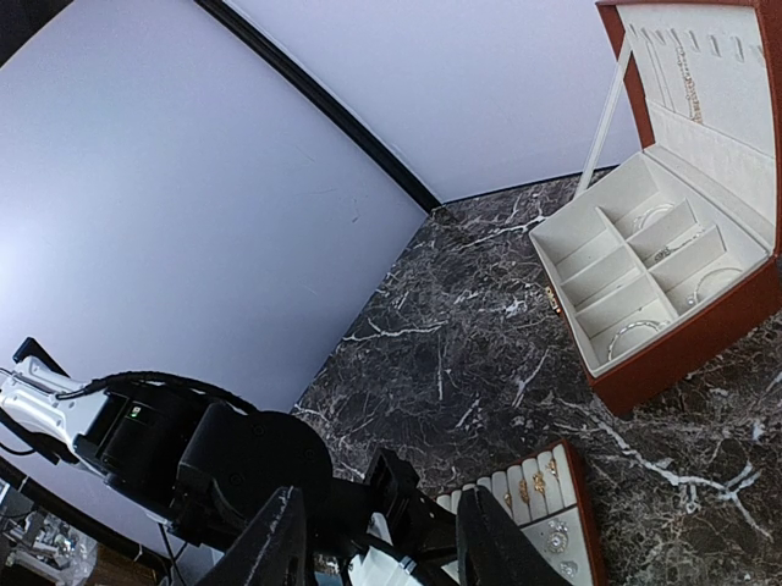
The arm's lateral step to align the jaws with the jewelry box @ 699,249 is 28.1 cm right.
Along the tool axis, the jewelry box @ 699,249 sits beyond the tool tip by 22.1 cm.
